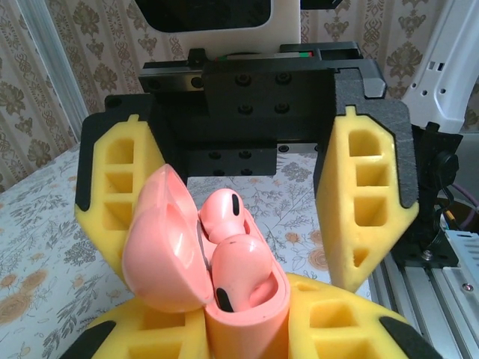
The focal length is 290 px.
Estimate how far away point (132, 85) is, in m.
0.747
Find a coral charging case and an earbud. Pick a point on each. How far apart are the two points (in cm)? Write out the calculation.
Coral charging case: pixel (168, 250), depth ≈ 5.7 cm
Earbud: pixel (242, 261), depth ≈ 6.7 cm
Difference across the image ≈ 1.5 cm
Depth difference = 6.7 - 5.7 = 1.0 cm
Straight-line distance = sqrt(difference across the image^2 + depth difference^2) = sqrt(1.5^2 + 1.0^2) = 1.8 cm
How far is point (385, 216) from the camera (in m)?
0.095
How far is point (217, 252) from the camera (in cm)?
7.1
